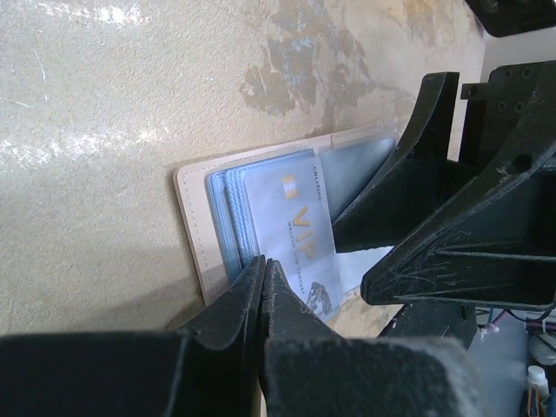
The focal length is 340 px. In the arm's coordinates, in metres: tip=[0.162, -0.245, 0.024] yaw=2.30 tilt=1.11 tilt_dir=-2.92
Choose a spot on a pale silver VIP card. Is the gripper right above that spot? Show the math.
Pale silver VIP card: pixel (288, 204)
Going straight down, the gripper lands at: (242, 264)
Error right in the picture ~ 0.018 m
Error up in the picture ~ 0.028 m
Picture right, in the arm's axes = (cos(yaw), sin(yaw)) = (cos(2.30), sin(2.30)) = (-0.666, 0.746)
Picture up, in the arm's axes = (-sin(yaw), cos(yaw)) = (-0.746, -0.666)
Move = error right * picture right + error up * picture up = 0.018 * (-0.666, 0.746) + 0.028 * (-0.746, -0.666) = (-0.033, -0.005) m
New position = tip + move = (0.162, -0.245) + (-0.033, -0.005) = (0.129, -0.250) m
Distance to move = sqrt((-0.033)**2 + (-0.005)**2) = 0.033 m
Lined up (within 0.02 m)? 0.033 >= 0.02, so no
